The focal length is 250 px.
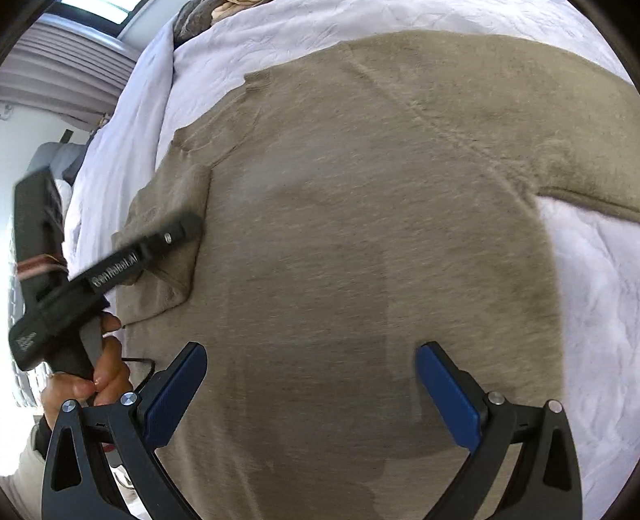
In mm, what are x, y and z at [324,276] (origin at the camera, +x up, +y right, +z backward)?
(-9, 3, -142)

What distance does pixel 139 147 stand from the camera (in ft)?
1.070

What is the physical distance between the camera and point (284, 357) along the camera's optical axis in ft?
0.471

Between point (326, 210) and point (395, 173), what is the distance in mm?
47

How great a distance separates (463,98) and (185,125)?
0.296 metres

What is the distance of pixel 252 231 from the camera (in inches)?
6.68

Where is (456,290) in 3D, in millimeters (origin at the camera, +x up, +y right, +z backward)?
(-14, 67, -110)

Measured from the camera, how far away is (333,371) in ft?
0.423

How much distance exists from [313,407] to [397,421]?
0.050 metres

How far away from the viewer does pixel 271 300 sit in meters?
0.154

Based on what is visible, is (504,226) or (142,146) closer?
(504,226)

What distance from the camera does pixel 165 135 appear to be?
0.933 ft

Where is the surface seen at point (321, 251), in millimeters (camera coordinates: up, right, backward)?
(5, 1, -146)

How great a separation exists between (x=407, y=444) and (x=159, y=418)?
4.75 inches

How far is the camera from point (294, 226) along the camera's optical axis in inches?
6.13

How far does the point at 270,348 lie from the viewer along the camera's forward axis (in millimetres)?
149

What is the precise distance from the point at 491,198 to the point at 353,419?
0.141 m

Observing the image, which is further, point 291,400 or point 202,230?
point 202,230

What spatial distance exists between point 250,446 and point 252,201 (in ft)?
0.595

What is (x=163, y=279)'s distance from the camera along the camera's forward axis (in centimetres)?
18.0

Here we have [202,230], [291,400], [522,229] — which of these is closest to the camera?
[522,229]

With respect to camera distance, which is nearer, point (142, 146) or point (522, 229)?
point (522, 229)

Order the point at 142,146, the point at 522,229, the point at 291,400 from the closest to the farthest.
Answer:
the point at 522,229
the point at 291,400
the point at 142,146
